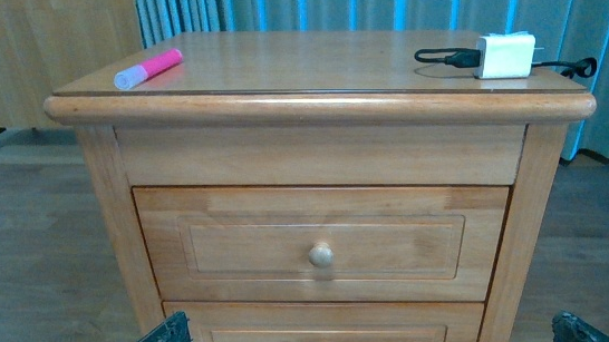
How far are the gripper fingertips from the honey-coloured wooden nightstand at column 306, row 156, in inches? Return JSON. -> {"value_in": 12.8}
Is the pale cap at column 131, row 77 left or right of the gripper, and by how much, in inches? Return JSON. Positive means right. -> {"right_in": -7.3}
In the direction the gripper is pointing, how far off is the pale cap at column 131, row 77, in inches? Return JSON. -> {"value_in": 13.2}
